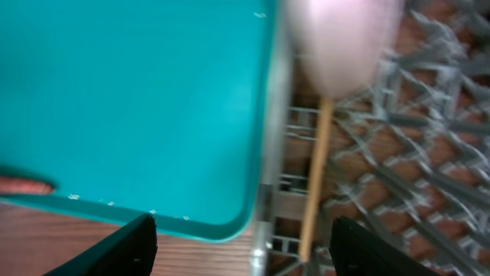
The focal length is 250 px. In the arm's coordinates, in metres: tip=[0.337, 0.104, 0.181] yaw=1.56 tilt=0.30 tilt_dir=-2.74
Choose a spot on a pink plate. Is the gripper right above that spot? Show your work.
Pink plate: at (336, 38)
Spot straight below the gripper: (263, 143)
Gap right in the picture ≈ 0.036 m
Gap up in the picture ≈ 0.073 m
Picture right, in the arm's axes = (cos(yaw), sin(yaw)) = (cos(1.56), sin(1.56)) = (0.011, 1.000)
Picture up, in the arm's axes = (-sin(yaw), cos(yaw)) = (-1.000, 0.011)
Move = gap right · picture right + gap up · picture up = 0.036 · (0.011, 1.000) + 0.073 · (-1.000, 0.011) = (-0.073, 0.037) m
New position = tip + move = (0.337, 0.104) + (-0.073, 0.037) = (0.264, 0.141) m
Length of the move = √((-0.073)² + 0.037²) = 0.082 m
Lined up (within 0.02 m)? 0.082 ≥ 0.02, so no
